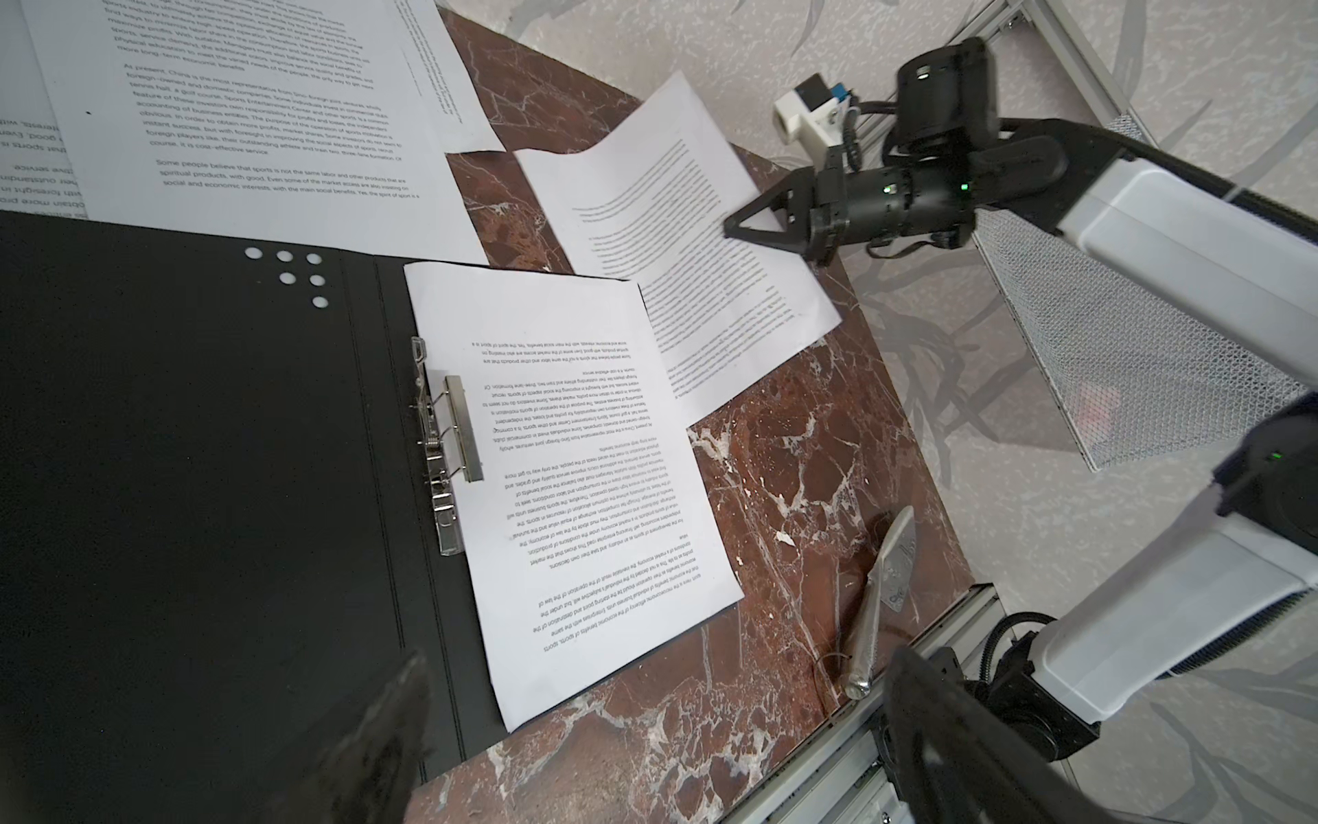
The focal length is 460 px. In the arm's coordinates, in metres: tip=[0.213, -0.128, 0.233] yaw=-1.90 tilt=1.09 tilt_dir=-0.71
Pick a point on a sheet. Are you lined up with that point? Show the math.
Sheet: at (597, 556)
Spot straight below the gripper: (416, 682)
Gap right in the image ~ 0.107 m
Gap up in the image ~ 0.076 m
Image right, in the arm's axes = (cos(yaw), sin(yaw)) = (cos(-1.90), sin(-1.90)) = (-0.323, -0.946)
Image up, in the arm's axes = (-sin(yaw), cos(yaw)) = (0.946, -0.323)
Move = gap right * image right + gap up * image up = 0.107 * (-0.323, -0.946) + 0.076 * (0.946, -0.323) = (0.037, -0.126) m
Target = tip + move = (0.213, -0.128) + (0.037, -0.126) = (0.250, -0.254) m
Length of the move = sqrt(0.037**2 + (-0.126)**2) = 0.131 m
Lined up (within 0.02 m)? 0.131 >= 0.02, so no
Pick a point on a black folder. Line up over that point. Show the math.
Black folder: at (226, 568)
Spot straight below the gripper: (416, 682)
Gap right in the image ~ -0.096 m
Gap up in the image ~ 0.046 m
Image right, in the arm's axes = (cos(yaw), sin(yaw)) = (cos(-1.90), sin(-1.90)) = (-0.323, -0.946)
Image up, in the arm's axes = (-sin(yaw), cos(yaw)) = (0.946, -0.323)
Move = gap right * image right + gap up * image up = -0.096 * (-0.323, -0.946) + 0.046 * (0.946, -0.323) = (0.075, 0.076) m
Target = tip + move = (0.213, -0.128) + (0.075, 0.076) = (0.288, -0.052) m
Length of the move = sqrt(0.075**2 + 0.076**2) = 0.107 m
Lined up already (within 0.02 m)? 0.107 >= 0.02, so no
